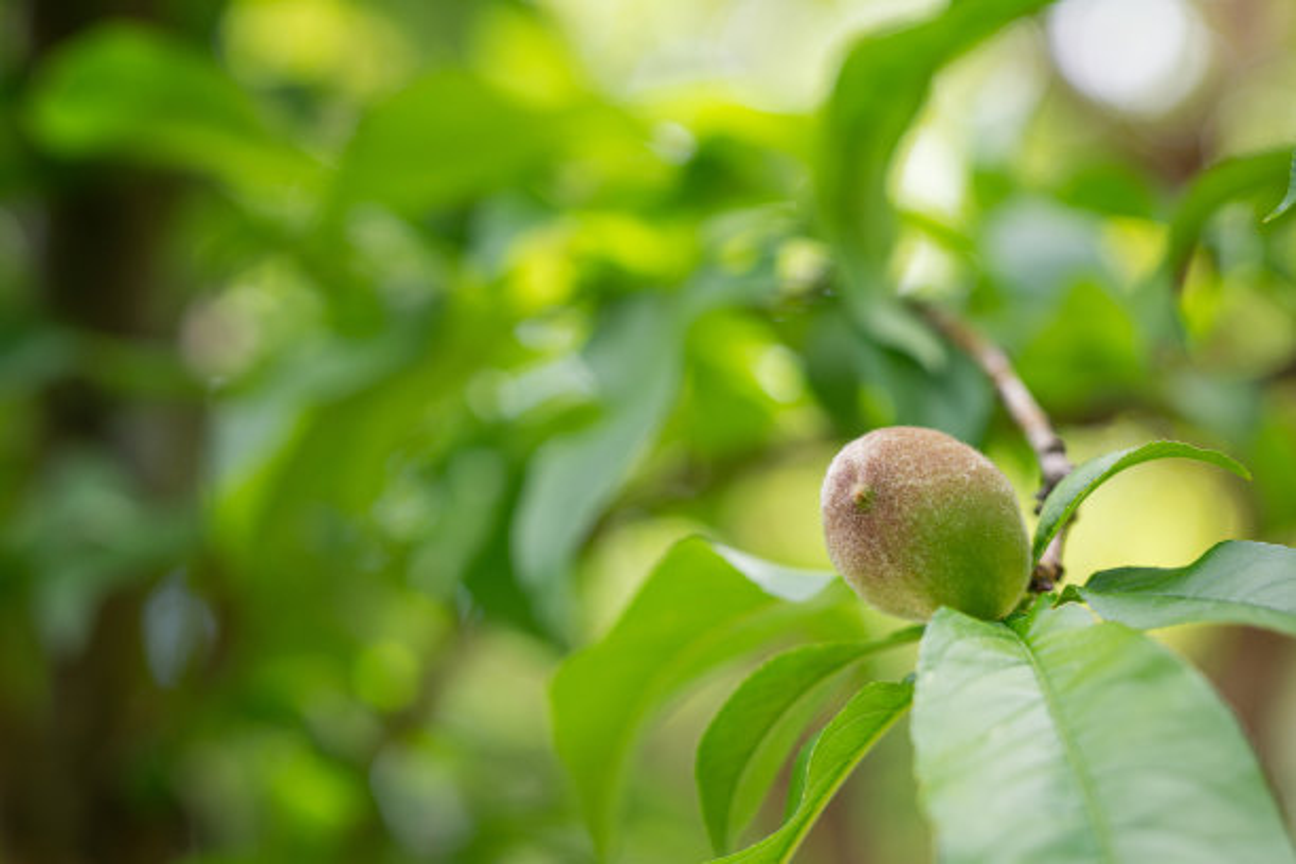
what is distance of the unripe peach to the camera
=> 24 centimetres
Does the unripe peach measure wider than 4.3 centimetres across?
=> Nope
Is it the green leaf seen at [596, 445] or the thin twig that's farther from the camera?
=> The green leaf
